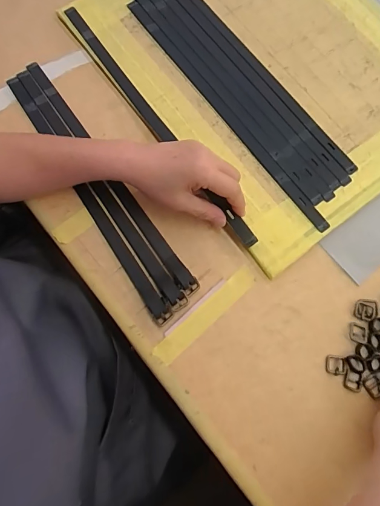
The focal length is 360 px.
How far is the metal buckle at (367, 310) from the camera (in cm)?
40.7
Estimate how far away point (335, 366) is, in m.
0.388
